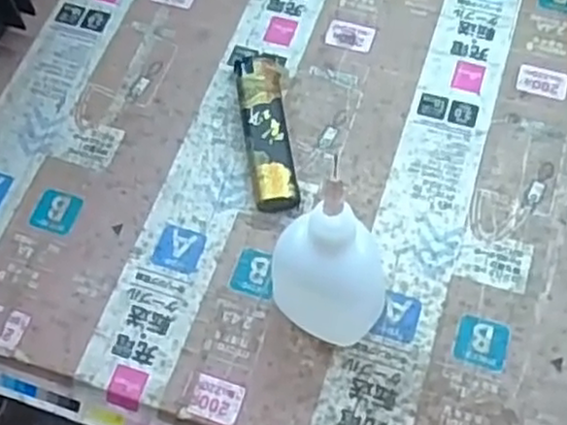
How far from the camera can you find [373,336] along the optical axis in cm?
30.3

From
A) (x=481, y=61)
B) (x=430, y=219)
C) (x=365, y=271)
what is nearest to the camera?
(x=365, y=271)

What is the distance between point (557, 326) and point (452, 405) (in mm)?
55

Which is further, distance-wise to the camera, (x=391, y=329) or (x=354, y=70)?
(x=354, y=70)

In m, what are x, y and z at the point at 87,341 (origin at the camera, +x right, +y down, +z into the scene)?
(-0.081, 0.053, 0.305)

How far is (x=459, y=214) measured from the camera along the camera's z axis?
32.6 centimetres

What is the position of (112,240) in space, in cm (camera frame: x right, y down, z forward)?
(-7.5, 1.2, 32.5)

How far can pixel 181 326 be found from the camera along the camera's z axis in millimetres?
306

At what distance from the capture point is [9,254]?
1.054 feet

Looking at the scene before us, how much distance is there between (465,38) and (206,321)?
19.1 cm

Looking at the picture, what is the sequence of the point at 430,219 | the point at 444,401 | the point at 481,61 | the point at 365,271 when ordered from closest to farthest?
1. the point at 365,271
2. the point at 444,401
3. the point at 430,219
4. the point at 481,61

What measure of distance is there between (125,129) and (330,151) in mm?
98

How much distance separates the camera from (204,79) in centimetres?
36.3

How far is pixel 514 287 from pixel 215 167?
141 mm

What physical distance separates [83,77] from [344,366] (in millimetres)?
191

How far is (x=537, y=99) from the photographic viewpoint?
352 mm

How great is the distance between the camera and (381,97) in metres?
0.356

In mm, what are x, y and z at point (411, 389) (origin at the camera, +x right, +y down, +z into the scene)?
(50, 70, 292)

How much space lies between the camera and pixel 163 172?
0.339 m

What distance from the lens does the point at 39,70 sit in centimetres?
36.8

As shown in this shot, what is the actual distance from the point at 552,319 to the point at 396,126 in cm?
11.1
